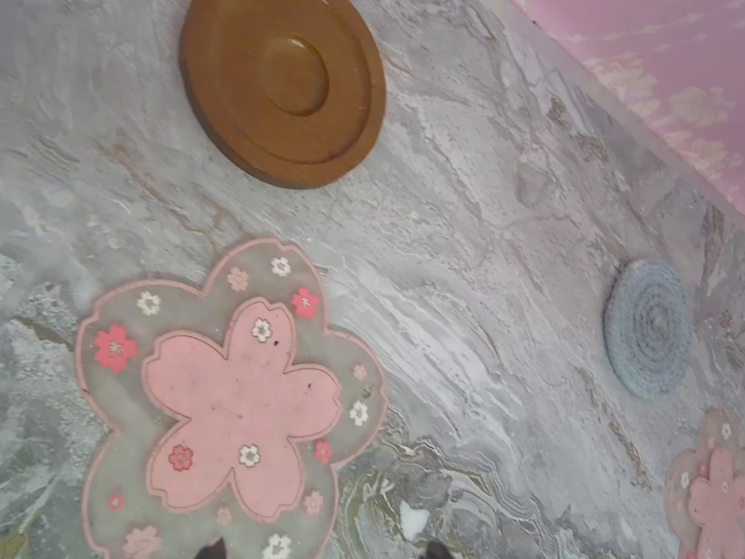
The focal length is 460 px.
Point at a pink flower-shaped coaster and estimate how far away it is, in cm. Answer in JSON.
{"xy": [237, 397], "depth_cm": 22.1}
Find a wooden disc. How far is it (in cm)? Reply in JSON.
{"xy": [282, 68], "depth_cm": 23.6}
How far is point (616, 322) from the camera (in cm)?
34.1
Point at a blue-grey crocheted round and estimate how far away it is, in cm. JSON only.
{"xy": [649, 318], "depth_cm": 35.9}
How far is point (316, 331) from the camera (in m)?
0.241
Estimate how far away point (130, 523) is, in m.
0.197
